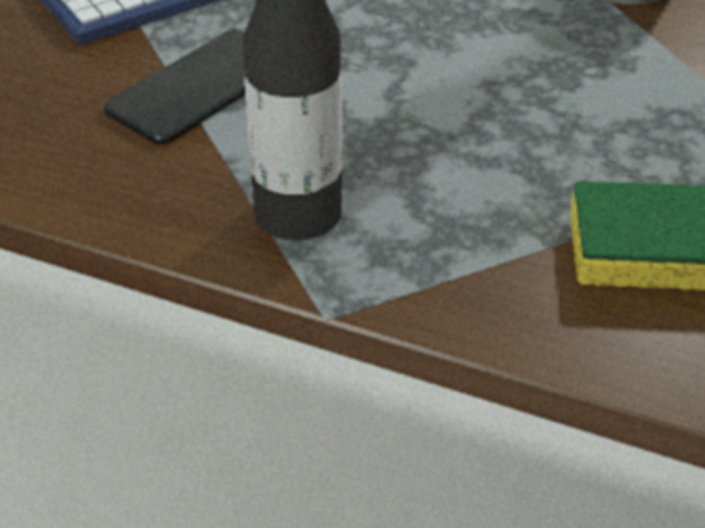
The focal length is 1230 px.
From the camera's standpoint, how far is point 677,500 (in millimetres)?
1677

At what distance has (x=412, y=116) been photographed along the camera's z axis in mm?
915

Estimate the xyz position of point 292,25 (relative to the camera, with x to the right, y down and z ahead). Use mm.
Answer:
(-35, -138, 710)

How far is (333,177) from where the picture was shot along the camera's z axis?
793 mm

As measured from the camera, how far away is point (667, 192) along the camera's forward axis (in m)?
0.81

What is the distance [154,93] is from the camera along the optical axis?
923mm

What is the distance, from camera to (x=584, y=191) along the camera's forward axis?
0.81 meters

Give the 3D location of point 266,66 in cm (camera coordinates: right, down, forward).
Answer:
(-5.1, -11.7, 72.3)

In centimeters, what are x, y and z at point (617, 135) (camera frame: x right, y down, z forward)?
(19.2, -9.3, 89.8)

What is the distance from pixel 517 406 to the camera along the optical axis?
74.1 centimetres

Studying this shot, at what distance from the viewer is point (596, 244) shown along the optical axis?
769 millimetres

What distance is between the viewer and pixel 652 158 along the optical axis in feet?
2.88
